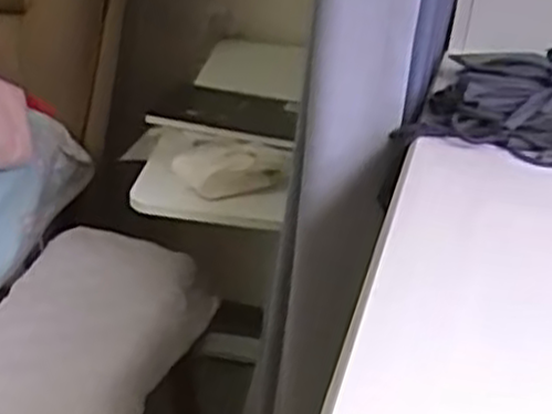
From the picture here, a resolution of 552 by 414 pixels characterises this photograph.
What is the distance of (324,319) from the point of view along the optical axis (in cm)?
99.5

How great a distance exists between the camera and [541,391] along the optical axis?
1237 millimetres

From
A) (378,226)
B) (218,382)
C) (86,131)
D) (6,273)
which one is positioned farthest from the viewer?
(218,382)

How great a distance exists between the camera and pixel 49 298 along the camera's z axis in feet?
3.851

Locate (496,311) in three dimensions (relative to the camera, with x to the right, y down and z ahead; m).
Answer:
(0.301, 0.143, 1.162)

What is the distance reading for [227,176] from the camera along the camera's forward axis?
1144mm

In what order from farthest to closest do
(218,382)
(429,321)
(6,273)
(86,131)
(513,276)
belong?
1. (218,382)
2. (86,131)
3. (6,273)
4. (429,321)
5. (513,276)

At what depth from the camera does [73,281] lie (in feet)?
3.946

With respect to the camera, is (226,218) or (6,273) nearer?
(226,218)

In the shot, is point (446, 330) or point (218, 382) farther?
point (218, 382)

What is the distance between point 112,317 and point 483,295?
509mm

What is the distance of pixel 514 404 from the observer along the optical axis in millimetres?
1271

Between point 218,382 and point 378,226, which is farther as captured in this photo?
point 218,382

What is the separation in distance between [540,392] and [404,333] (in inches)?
8.47

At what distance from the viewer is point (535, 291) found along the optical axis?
1.103 meters

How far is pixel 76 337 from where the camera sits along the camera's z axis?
1116 millimetres

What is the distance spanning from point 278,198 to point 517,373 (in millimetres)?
453

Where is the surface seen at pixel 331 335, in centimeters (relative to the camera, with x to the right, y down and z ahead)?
(6.6, 15.5, 101.1)

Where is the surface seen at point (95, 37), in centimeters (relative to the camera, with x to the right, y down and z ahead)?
(-33.5, -31.5, 157.8)

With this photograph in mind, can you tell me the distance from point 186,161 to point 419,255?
0.343 m

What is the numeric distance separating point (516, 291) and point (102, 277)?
57.9cm

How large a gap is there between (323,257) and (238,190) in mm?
226

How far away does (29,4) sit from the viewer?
1626 mm
